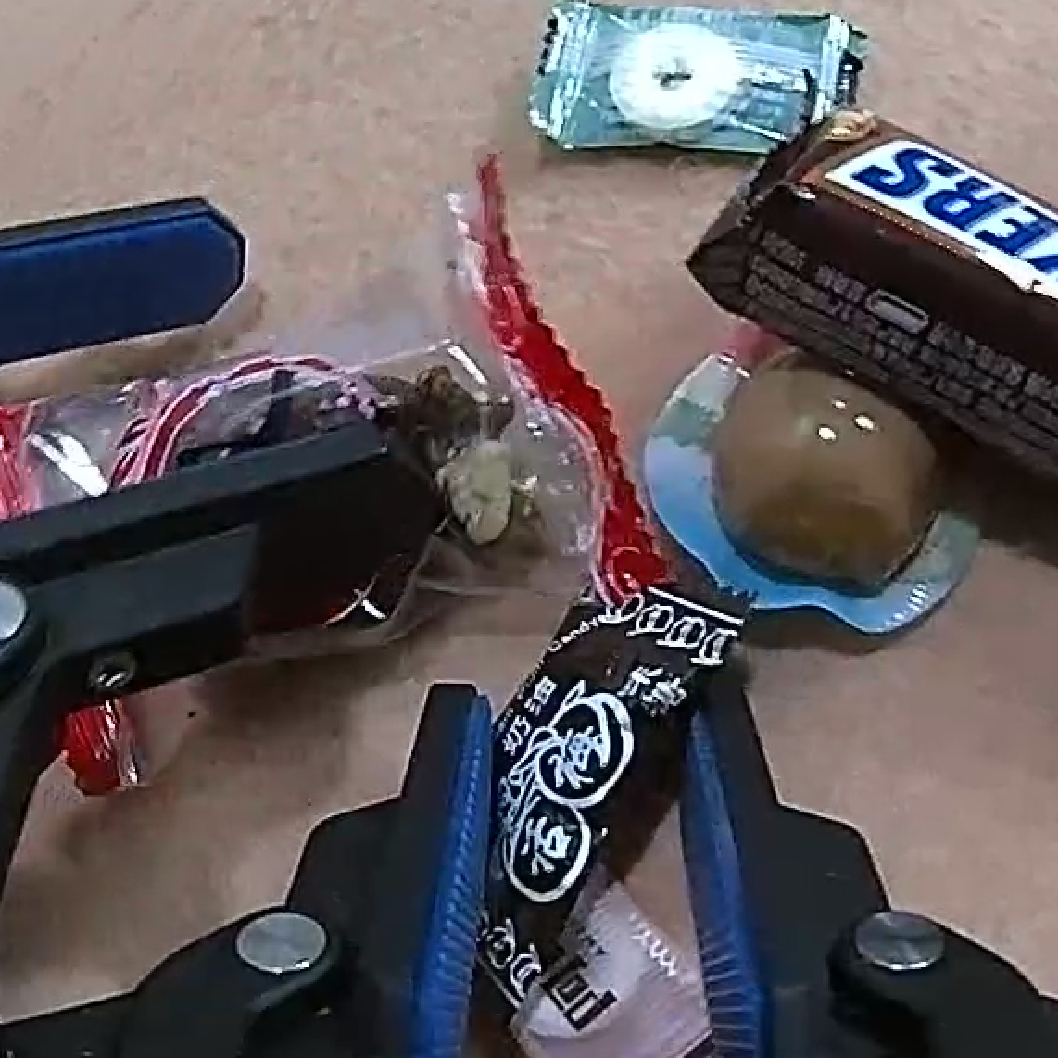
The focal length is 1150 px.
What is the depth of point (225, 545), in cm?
10.5
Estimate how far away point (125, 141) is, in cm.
18.2
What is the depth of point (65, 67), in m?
0.195
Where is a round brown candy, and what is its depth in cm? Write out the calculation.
Position in the image: (825, 486)
Endpoints: (714, 431), (927, 532)
Apparent size = sqrt((927 - 714)^2 + (532 - 431)^2) = 236 px
Physical size ≈ 2.6 cm
Depth = focal length * physical size / apparent size = 1150 * 2.6 / 236 = 12.7 cm
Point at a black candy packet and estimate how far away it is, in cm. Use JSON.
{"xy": [584, 782], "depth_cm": 11.2}
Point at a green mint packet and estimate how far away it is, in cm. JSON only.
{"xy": [684, 80], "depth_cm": 15.4}
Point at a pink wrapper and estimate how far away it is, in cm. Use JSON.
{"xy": [619, 1023], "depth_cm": 10.8}
